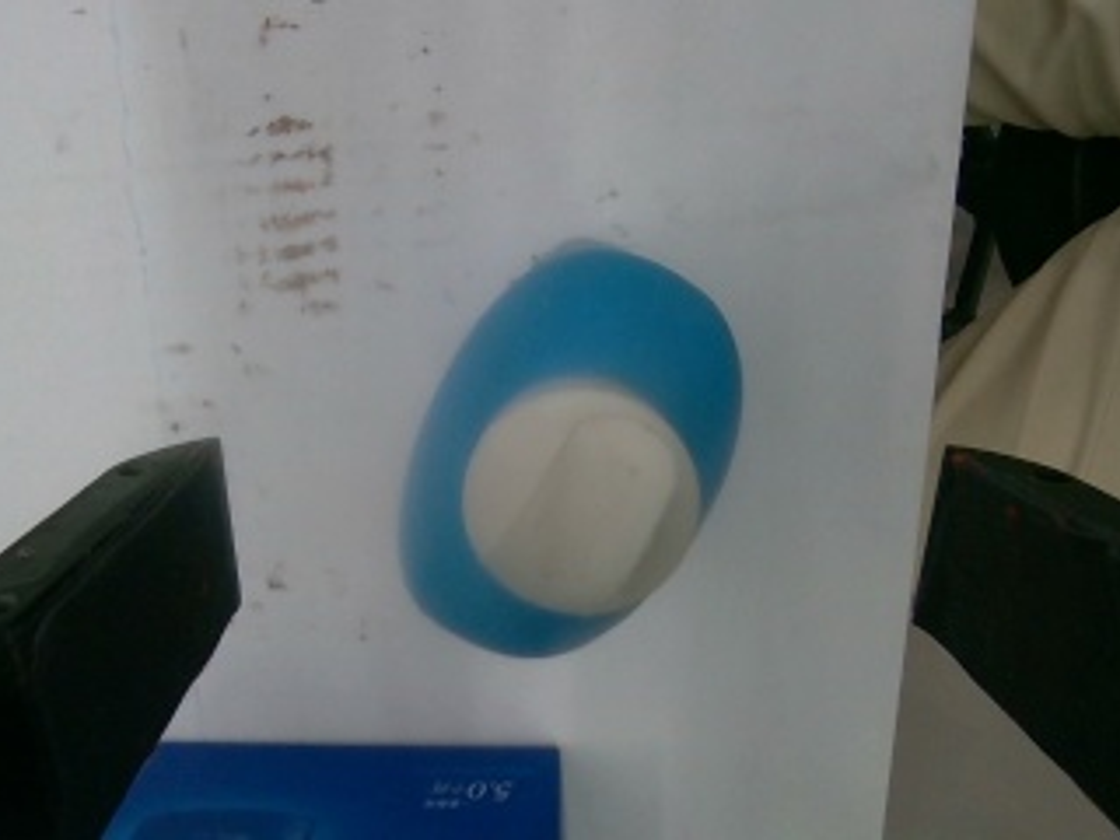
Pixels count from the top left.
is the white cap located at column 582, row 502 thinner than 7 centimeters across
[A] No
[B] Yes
[B]
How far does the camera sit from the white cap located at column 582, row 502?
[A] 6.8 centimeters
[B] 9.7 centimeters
[B]
